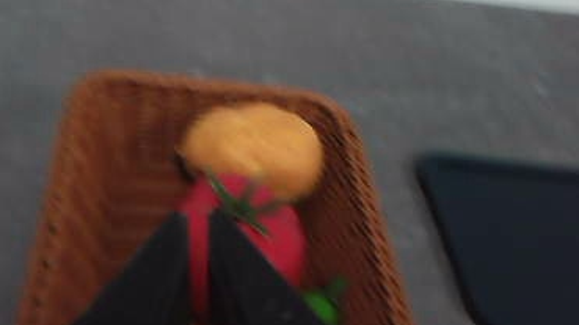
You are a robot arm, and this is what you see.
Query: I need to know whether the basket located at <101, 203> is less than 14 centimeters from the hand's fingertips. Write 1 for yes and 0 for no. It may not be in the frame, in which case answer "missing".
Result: 0
